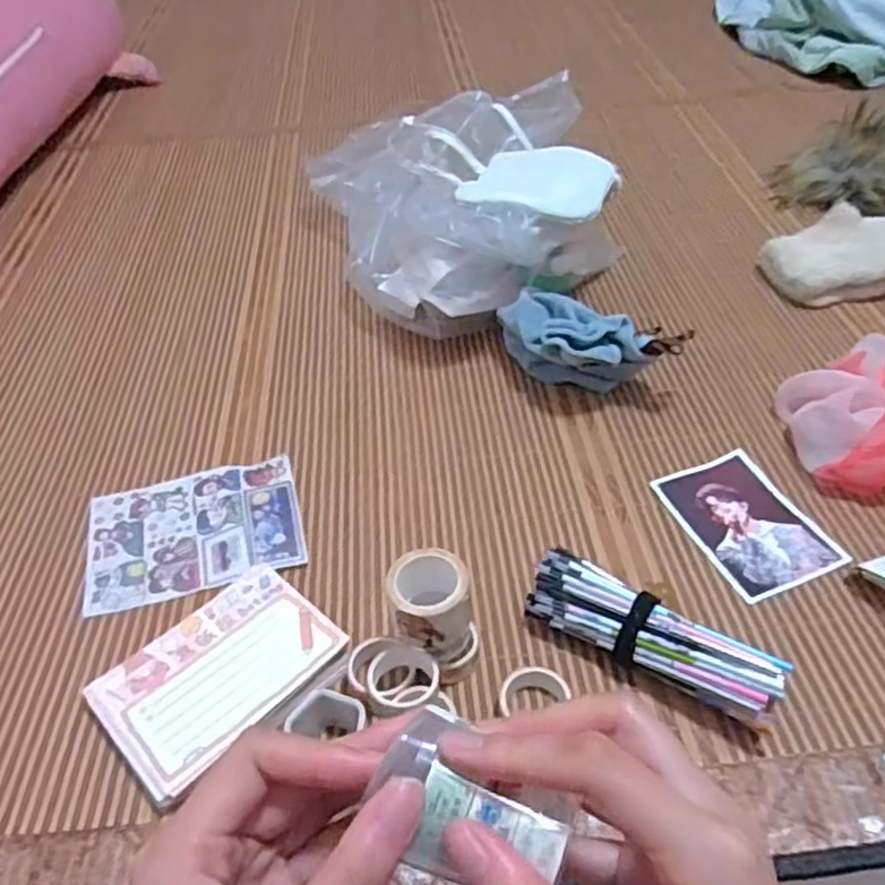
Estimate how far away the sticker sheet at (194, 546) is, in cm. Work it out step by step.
Opposite edges: (85, 561), (299, 509)
True size: about 14.5 cm
Apparent size = sqrt((299 - 85)^2 + (561 - 509)^2) = 220 px
Focal length: about 760 px
Distance from the camera = focal length * true size / apparent size = 760 * 14.5 / 220 = 50.1 cm
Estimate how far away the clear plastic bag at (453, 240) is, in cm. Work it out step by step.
Opposite edges: (351, 284), (609, 195)
True size: about 25.3 cm
Apparent size = sqrt((609 - 351)^2 + (284 - 195)^2) = 273 px
Distance from the camera = focal length * true size / apparent size = 760 * 25.3 / 273 = 70.4 cm
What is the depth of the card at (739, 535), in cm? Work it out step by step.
Opposite edges: (650, 482), (850, 562)
True size: about 13.7 cm
Apparent size = sqrt((850 - 650)^2 + (562 - 482)^2) = 215 px
Distance from the camera = focal length * true size / apparent size = 760 * 13.7 / 215 = 48.4 cm
